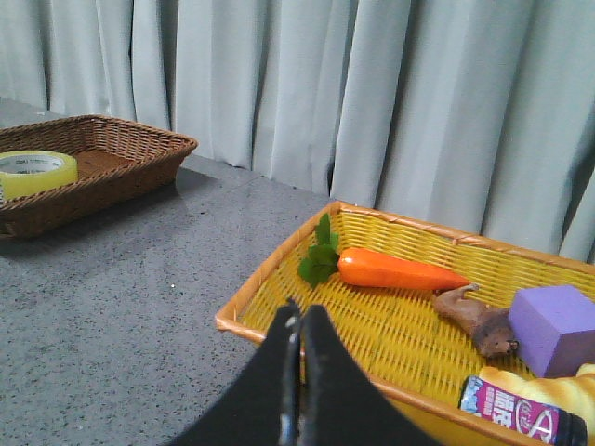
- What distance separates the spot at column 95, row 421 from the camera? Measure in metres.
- 0.326 metres or so.
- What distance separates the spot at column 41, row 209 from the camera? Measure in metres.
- 0.504 metres or so.
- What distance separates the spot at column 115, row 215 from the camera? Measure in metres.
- 0.609 metres or so.
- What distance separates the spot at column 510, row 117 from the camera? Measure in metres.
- 0.620 metres or so.
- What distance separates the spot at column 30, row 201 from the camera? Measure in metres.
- 0.480 metres or so.
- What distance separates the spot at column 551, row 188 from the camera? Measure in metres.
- 0.611 metres or so.
